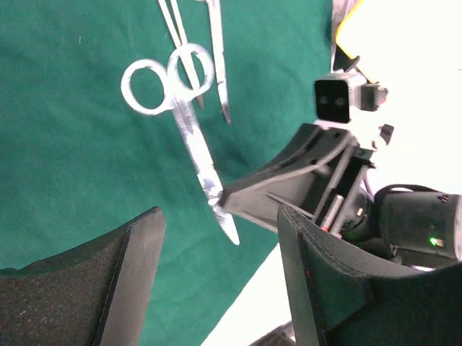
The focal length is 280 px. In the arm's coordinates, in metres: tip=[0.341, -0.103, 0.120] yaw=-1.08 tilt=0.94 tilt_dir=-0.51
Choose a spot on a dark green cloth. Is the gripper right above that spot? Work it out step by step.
Dark green cloth: pixel (87, 162)
Spot straight below the gripper: (118, 164)
Offset right in the picture ≈ -0.022 m
Offset up in the picture ≈ 0.008 m
Picture right, in the arm's axes = (cos(yaw), sin(yaw)) = (cos(-1.08), sin(-1.08)) = (0.471, -0.882)
Picture up, in the arm's axes = (-sin(yaw), cos(yaw)) = (0.882, 0.471)
Move = offset right * picture right + offset up * picture up = -0.022 * (0.471, -0.882) + 0.008 * (0.882, 0.471) = (-0.003, 0.023) m
New position = tip + move = (0.341, -0.103) + (-0.003, 0.023) = (0.338, -0.080) m
Length of the move = sqrt((-0.003)^2 + 0.023^2) = 0.023 m
Lined up (within 0.02 m)? 0.023 >= 0.02, so no
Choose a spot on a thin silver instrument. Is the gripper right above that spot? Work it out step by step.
Thin silver instrument: pixel (178, 37)
Spot straight below the gripper: (118, 164)
Offset right in the picture ≈ 0.062 m
Offset up in the picture ≈ 0.087 m
Picture right, in the arm's axes = (cos(yaw), sin(yaw)) = (cos(-1.08), sin(-1.08)) = (0.471, -0.882)
Picture up, in the arm's axes = (-sin(yaw), cos(yaw)) = (0.882, 0.471)
Move = offset right * picture right + offset up * picture up = 0.062 * (0.471, -0.882) + 0.087 * (0.882, 0.471) = (0.106, -0.014) m
New position = tip + move = (0.341, -0.103) + (0.106, -0.014) = (0.447, -0.117) m
Length of the move = sqrt(0.106^2 + (-0.014)^2) = 0.107 m
Lined up (within 0.02 m)? 0.107 >= 0.02, so no
